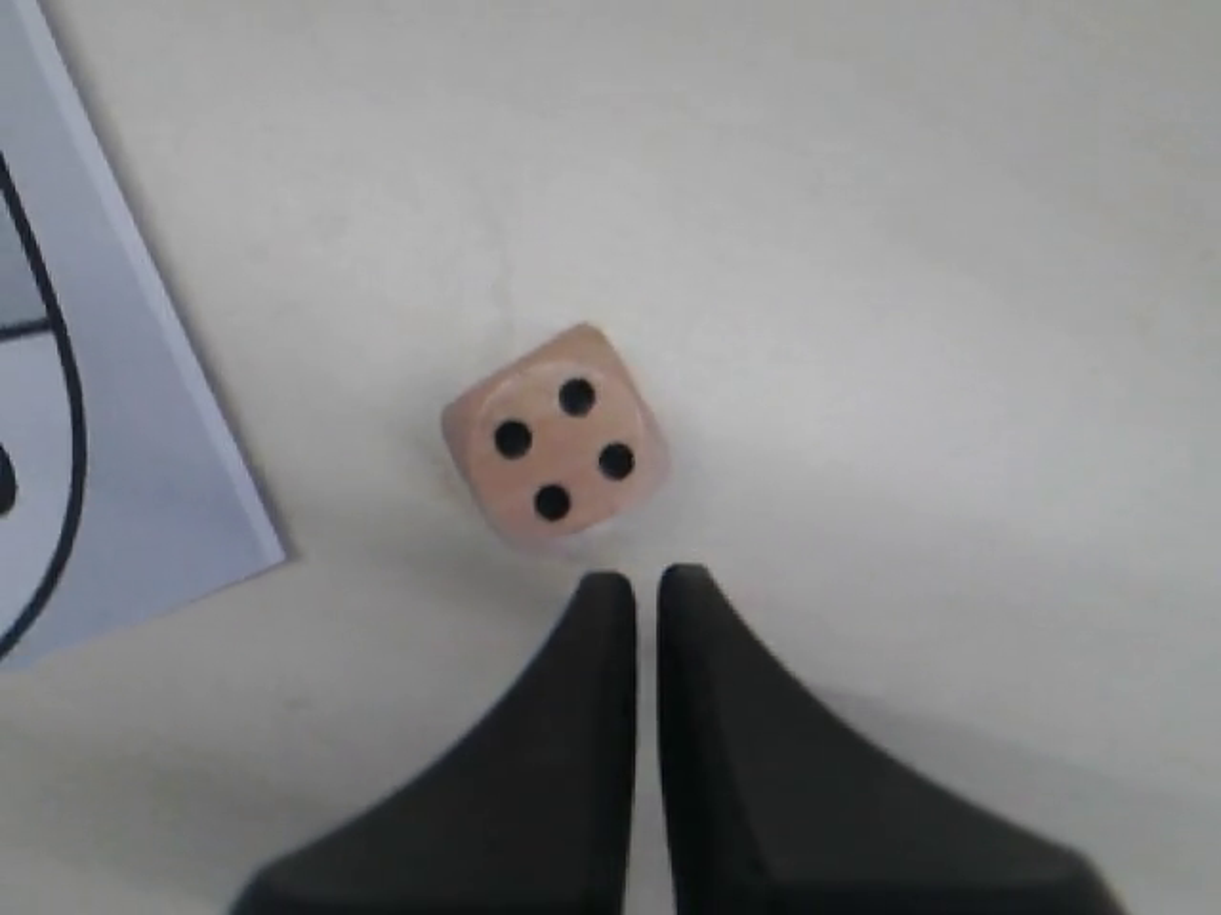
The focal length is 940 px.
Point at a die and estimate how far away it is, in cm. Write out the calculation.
Pixel: (556, 456)
Endpoints: (470, 491), (640, 396)
Size in pixels = √((640 − 470)² + (491 − 396)²) = 195 px
Real size ≈ 2.9 cm
Distance = focal length × real size ÷ size in pixels = 940 × 2.9 ÷ 195 = 14.0 cm
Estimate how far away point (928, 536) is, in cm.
17.4
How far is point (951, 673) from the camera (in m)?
0.176
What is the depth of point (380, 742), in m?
0.171
